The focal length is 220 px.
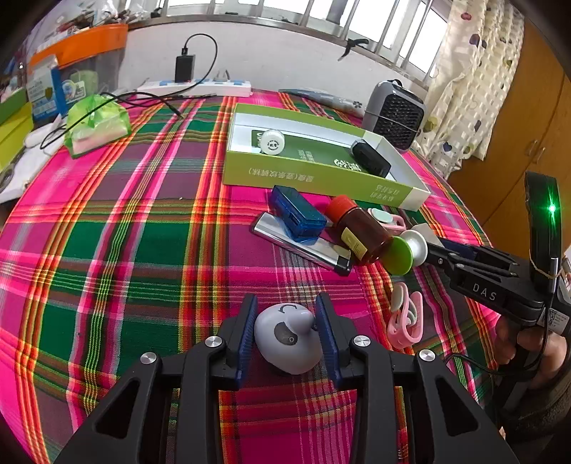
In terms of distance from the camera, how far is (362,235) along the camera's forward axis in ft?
0.51

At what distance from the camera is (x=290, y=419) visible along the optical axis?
9.0 centimetres

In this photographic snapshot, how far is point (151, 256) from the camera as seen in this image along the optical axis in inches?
5.12

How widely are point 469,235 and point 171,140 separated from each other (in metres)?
0.46

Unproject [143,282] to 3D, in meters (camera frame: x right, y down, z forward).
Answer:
(-0.090, 0.025, 0.118)

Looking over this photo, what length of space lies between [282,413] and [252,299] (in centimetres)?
6.6

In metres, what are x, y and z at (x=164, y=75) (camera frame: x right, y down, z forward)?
(-0.353, -0.491, 0.433)

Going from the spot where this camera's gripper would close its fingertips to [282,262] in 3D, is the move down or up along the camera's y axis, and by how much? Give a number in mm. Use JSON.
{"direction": "up", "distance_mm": 21}

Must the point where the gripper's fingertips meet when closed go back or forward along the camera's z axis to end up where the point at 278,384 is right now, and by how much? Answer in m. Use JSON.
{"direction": "back", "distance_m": 0.028}

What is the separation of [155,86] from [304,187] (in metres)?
0.41

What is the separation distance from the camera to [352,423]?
93mm

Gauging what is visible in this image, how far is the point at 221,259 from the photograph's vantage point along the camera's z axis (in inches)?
5.63

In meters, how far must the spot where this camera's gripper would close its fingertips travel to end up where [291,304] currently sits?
0.02

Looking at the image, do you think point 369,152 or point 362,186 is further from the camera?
point 369,152

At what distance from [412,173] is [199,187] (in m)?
0.27

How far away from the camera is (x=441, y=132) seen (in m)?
0.56

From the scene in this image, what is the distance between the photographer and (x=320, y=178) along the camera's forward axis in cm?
19.6

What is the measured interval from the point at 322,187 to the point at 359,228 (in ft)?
0.22

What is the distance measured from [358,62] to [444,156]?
0.60m

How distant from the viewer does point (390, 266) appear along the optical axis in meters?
0.17

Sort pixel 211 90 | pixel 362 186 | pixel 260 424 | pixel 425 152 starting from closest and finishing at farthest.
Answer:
1. pixel 260 424
2. pixel 362 186
3. pixel 211 90
4. pixel 425 152

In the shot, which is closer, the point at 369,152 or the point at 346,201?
the point at 346,201

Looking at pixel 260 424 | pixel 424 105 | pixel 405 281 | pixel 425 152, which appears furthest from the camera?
pixel 425 152

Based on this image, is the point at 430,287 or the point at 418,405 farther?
the point at 430,287

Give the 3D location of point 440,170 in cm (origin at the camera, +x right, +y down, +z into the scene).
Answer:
(76.1, -35.3, 83.5)

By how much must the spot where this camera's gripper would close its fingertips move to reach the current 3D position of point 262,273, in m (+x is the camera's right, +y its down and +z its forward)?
(-0.015, -0.014, 0.014)

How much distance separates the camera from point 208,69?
46.3 centimetres
